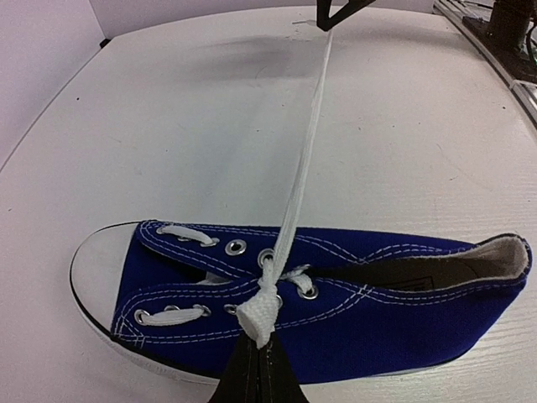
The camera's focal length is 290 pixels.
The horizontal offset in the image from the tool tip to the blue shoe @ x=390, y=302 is 5.7 centimeters right.
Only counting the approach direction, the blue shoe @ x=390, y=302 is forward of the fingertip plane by 1.9 centimeters.
